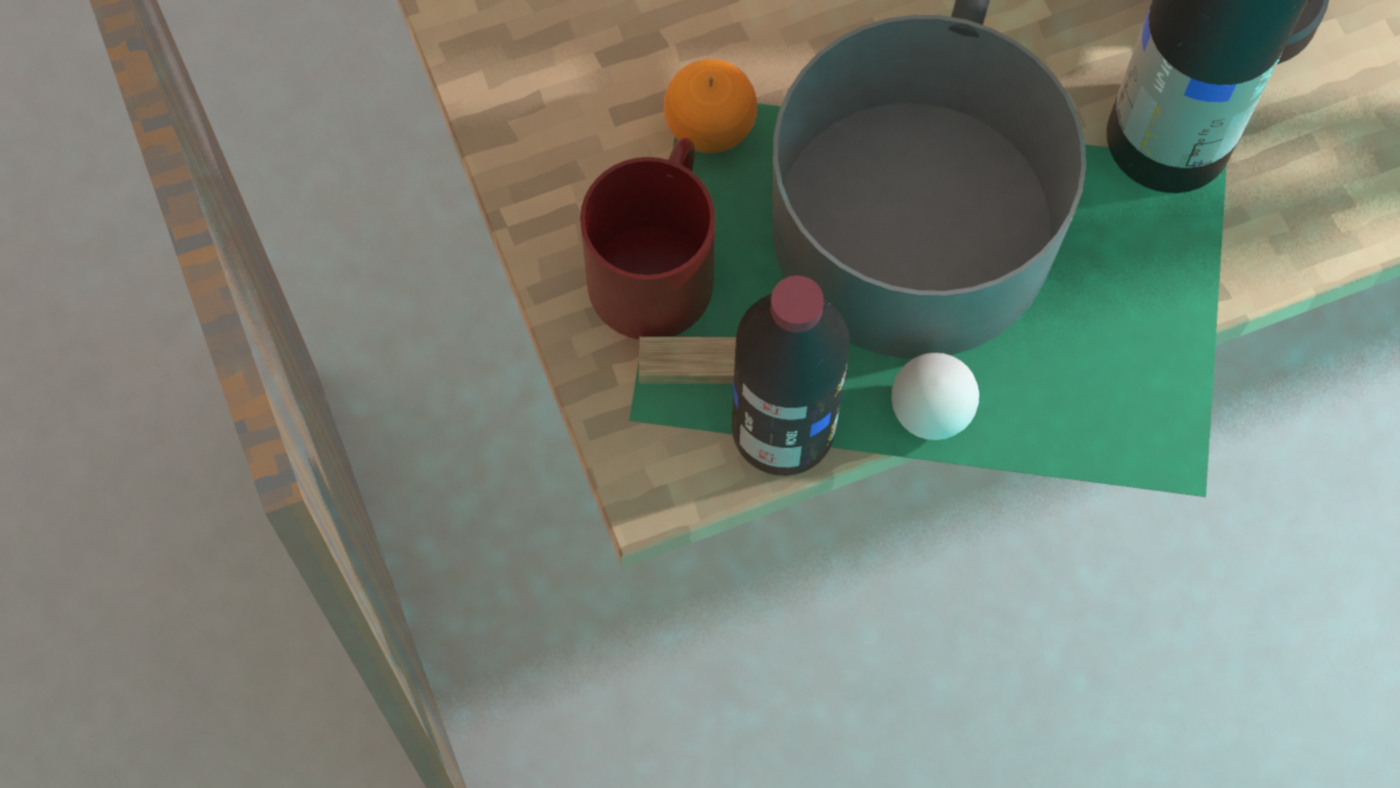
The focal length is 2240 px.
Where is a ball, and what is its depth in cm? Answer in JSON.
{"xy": [935, 396], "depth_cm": 143.8}
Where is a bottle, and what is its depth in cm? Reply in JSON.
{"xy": [788, 378], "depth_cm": 132.7}
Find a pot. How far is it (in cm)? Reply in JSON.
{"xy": [925, 180], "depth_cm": 154.8}
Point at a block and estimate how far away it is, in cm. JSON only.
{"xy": [686, 360], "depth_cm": 148.8}
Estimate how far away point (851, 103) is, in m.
1.55
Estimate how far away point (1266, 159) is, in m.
1.56
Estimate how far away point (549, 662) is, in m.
2.24
